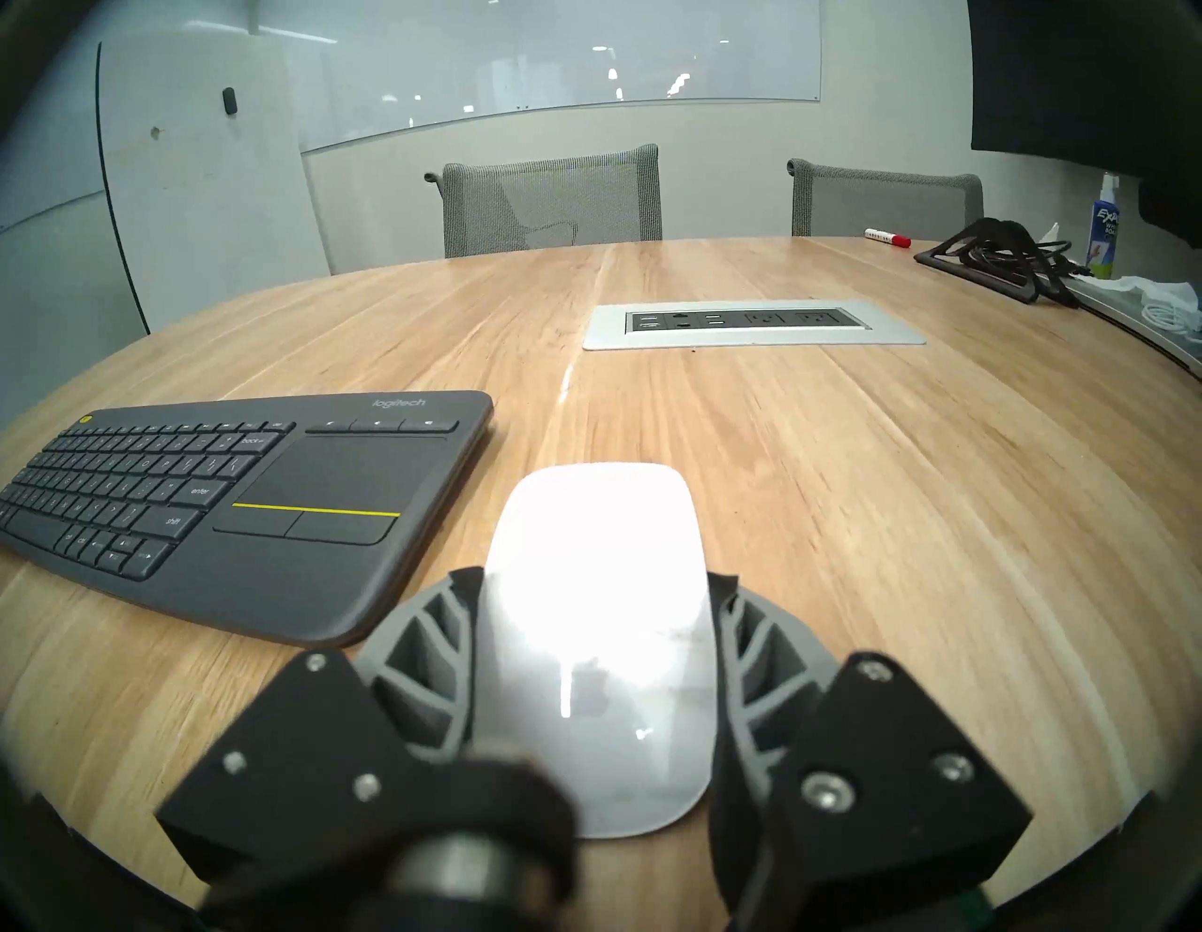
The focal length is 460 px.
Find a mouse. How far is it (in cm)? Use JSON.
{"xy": [594, 674], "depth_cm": 8.9}
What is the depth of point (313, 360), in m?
0.36
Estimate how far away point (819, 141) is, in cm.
202.0
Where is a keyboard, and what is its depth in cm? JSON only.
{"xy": [277, 519], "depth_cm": 15.4}
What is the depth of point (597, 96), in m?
2.02
